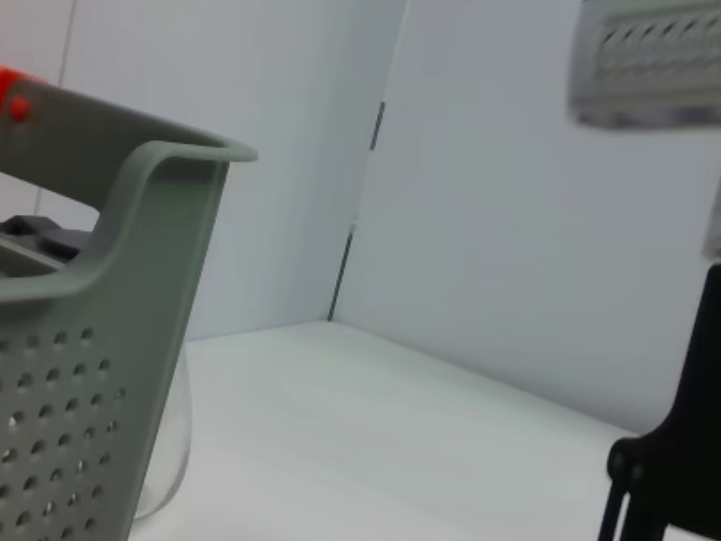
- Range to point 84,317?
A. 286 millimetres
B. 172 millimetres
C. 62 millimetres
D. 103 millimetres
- A
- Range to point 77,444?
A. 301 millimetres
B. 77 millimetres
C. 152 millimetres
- A
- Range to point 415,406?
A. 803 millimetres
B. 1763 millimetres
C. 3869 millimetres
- A
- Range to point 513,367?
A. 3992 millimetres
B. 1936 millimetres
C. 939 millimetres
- C
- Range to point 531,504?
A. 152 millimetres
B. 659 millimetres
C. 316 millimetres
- B
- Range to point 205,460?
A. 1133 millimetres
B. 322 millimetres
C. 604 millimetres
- C
